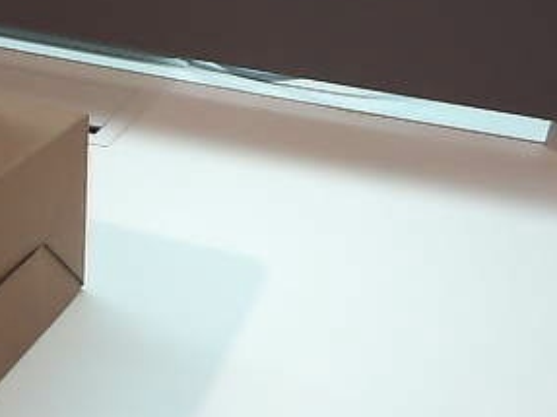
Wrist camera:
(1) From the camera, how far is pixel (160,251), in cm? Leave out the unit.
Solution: 46.4
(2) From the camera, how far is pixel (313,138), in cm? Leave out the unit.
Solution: 63.7
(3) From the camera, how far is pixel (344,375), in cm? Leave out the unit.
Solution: 39.0
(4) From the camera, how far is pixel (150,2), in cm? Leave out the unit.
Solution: 67.3
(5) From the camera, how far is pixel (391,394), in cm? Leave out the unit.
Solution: 38.4
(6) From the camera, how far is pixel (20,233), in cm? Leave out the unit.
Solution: 33.6
